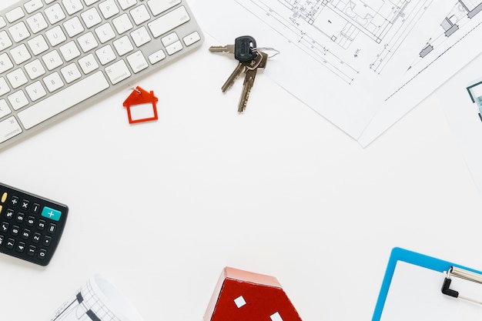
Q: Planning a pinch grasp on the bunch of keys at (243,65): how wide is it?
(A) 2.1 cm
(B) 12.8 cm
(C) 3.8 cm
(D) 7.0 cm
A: D
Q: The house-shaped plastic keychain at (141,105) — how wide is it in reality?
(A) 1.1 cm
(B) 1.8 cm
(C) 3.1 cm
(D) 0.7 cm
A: C
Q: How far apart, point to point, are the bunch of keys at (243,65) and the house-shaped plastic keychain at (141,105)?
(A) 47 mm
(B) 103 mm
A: B
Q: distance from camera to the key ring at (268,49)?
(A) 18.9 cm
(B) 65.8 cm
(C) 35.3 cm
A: B
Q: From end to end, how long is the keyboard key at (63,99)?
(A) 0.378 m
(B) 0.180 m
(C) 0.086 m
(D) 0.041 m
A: C
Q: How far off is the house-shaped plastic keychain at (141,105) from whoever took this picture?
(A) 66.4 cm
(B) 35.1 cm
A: A
